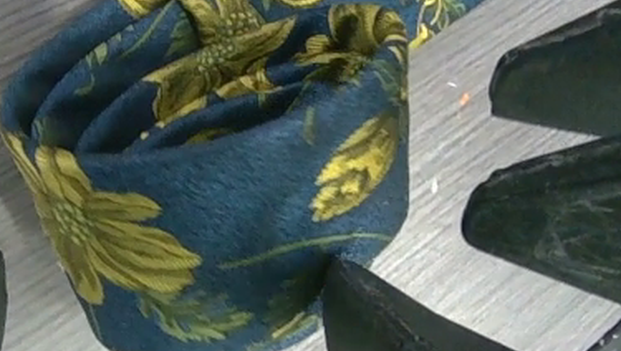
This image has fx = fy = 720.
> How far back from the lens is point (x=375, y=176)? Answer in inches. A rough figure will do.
6in
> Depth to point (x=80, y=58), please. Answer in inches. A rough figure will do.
6in
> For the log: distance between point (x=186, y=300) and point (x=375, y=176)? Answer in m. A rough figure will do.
0.04m
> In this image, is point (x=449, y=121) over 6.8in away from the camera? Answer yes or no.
yes
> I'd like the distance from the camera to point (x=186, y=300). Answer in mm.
129mm
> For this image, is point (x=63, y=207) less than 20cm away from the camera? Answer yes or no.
yes
